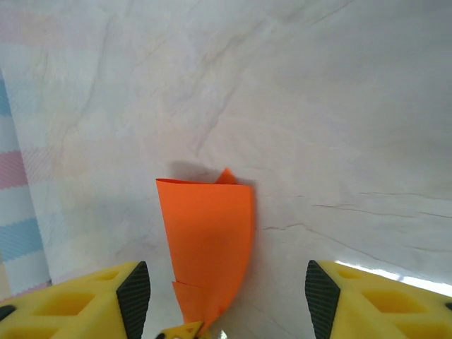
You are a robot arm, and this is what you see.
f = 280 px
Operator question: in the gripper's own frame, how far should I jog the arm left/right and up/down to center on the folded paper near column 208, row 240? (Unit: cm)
Go 1.3 centimeters to the left and 7.5 centimeters down.
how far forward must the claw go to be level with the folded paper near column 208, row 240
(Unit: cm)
10.5 centimeters in the pointing direction.
